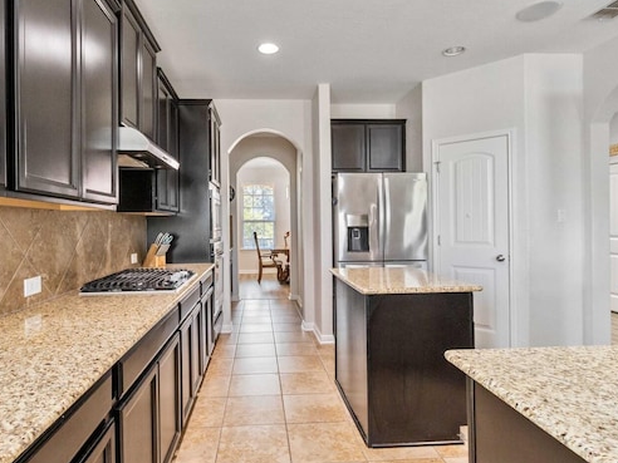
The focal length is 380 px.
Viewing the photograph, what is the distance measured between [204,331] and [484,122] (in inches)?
125

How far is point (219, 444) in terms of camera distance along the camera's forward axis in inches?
82.1

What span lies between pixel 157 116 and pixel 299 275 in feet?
11.9

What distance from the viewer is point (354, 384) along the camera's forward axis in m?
2.39

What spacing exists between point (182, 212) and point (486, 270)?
2926mm

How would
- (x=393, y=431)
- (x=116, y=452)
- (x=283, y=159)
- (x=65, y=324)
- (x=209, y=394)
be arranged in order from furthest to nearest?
1. (x=283, y=159)
2. (x=209, y=394)
3. (x=393, y=431)
4. (x=65, y=324)
5. (x=116, y=452)

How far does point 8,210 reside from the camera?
57.9 inches

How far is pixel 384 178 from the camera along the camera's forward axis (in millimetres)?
3891

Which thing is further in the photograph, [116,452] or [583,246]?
[583,246]

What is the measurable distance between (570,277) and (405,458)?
8.39ft

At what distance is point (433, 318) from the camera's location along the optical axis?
2138 mm

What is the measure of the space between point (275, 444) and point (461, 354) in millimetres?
1463

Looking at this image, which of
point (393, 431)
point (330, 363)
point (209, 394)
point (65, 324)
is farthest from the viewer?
point (330, 363)

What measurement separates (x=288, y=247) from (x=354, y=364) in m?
6.48

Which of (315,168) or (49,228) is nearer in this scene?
(49,228)

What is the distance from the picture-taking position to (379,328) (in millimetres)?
2112

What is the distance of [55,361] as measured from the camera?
944mm

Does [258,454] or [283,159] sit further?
[283,159]

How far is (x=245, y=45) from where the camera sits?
3019mm

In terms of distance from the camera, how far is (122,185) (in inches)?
104

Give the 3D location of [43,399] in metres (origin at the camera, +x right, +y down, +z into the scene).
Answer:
(-0.56, 0.35, 0.74)

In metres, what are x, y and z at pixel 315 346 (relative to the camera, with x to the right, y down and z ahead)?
(0.06, 1.19, 3.87)

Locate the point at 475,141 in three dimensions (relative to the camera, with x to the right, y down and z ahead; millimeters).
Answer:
(1562, -857, 3767)
